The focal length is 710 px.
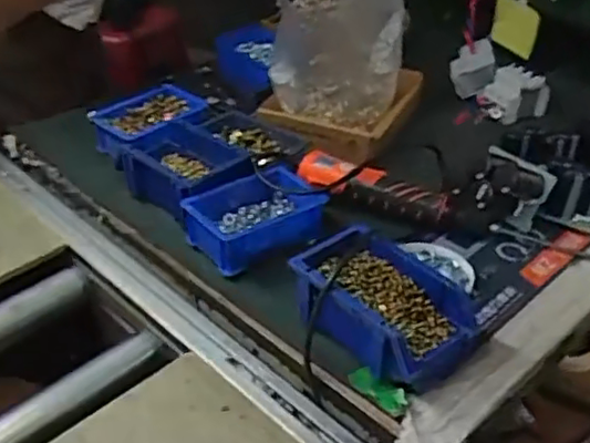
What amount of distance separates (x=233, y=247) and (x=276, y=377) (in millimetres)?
140

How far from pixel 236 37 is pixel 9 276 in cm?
58.3

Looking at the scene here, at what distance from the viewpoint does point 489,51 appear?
43.30 inches

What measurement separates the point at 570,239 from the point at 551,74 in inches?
24.27

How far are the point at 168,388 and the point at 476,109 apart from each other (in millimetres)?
640

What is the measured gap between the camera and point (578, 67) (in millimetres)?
1356

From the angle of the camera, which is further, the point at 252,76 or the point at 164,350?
the point at 252,76

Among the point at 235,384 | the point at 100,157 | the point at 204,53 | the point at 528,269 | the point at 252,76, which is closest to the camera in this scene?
the point at 235,384

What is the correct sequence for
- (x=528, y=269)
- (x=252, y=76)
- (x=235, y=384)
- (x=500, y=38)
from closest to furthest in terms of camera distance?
1. (x=235, y=384)
2. (x=528, y=269)
3. (x=252, y=76)
4. (x=500, y=38)

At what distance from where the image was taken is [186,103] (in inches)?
41.01

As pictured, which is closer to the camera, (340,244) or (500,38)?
(340,244)

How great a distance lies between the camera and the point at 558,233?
0.837 meters

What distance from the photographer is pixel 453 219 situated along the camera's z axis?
32.59 inches

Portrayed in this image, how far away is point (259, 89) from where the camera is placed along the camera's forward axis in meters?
1.112

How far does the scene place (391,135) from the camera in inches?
38.90

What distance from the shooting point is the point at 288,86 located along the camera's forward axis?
1.020m

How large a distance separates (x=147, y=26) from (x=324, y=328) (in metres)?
1.741

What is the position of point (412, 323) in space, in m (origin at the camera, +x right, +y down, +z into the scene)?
(0.108, 0.094, 0.658)

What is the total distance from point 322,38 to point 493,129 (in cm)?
27.7

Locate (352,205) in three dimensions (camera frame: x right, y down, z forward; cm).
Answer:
(6.8, -1.9, 85.0)

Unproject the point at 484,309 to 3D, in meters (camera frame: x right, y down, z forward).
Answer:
(0.194, 0.090, 0.739)

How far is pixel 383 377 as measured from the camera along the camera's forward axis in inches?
25.33

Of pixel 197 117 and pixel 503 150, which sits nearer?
pixel 503 150
